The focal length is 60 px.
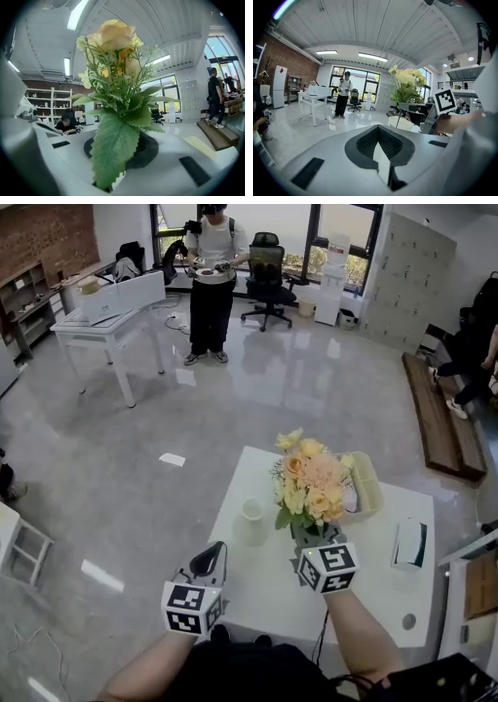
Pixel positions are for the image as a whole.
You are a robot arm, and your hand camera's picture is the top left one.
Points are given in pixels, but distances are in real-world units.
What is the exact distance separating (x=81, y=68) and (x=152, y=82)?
416.2 cm

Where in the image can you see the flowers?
(114,76)

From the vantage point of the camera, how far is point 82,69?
7.664ft

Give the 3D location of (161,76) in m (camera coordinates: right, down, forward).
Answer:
(2.280, -1.208, 2.888)

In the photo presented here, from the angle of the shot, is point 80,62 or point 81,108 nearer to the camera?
point 80,62

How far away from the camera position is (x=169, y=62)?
2.077 meters

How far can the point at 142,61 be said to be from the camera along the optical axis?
2188mm

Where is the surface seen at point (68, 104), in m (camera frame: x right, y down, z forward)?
(-2.817, 0.399, 2.370)

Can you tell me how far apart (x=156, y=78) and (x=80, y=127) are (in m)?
4.956

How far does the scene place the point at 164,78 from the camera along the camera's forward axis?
2.985 m

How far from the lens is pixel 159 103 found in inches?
122.33

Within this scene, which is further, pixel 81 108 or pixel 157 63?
pixel 81 108

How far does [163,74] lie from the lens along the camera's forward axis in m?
2.762

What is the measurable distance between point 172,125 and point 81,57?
4.433 meters

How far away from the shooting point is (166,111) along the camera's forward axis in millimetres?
2753

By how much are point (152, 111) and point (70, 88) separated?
4.808m

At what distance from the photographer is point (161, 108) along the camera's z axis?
2.994 meters
